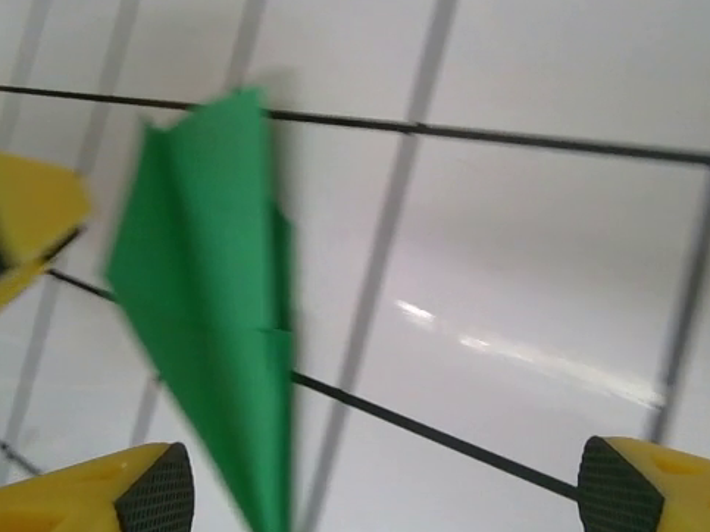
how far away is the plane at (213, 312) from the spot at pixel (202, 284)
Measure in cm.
1.3 centimetres
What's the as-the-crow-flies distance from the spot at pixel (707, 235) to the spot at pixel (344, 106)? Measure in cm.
13.6 centimetres
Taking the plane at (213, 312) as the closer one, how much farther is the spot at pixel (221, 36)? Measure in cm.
4.0 centimetres
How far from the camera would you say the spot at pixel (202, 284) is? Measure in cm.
24.0 centimetres
